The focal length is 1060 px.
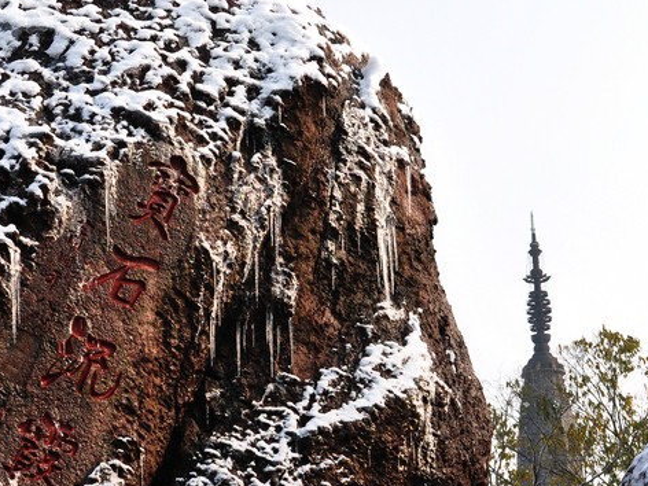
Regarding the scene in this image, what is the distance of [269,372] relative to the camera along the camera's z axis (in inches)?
224

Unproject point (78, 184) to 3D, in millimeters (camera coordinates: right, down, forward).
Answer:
(-1224, -287, 5416)

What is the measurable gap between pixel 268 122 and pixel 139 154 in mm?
796

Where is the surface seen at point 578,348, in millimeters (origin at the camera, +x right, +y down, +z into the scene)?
(3443, 1417, 14087)

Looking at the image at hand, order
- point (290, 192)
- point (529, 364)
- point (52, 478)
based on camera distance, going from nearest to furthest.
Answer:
point (52, 478) < point (290, 192) < point (529, 364)

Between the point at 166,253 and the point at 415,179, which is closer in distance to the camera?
the point at 166,253

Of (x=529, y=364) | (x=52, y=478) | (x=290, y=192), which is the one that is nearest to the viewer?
(x=52, y=478)

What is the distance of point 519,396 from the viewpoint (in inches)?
576

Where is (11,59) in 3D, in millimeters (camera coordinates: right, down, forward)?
(-1647, -962, 5787)

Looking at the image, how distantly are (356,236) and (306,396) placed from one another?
102cm

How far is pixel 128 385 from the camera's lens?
5320 millimetres

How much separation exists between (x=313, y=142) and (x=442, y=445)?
6.16ft

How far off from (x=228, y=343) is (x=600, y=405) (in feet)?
29.9

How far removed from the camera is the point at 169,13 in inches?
245

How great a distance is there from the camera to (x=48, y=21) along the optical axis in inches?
233

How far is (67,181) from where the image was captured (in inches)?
213

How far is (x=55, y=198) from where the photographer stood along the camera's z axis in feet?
17.6

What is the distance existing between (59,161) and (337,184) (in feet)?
5.12

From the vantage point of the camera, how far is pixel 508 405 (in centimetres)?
1432

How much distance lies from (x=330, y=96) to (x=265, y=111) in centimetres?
45

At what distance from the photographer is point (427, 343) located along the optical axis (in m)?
6.08

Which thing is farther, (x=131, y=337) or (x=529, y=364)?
(x=529, y=364)

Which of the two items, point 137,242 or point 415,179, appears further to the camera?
point 415,179
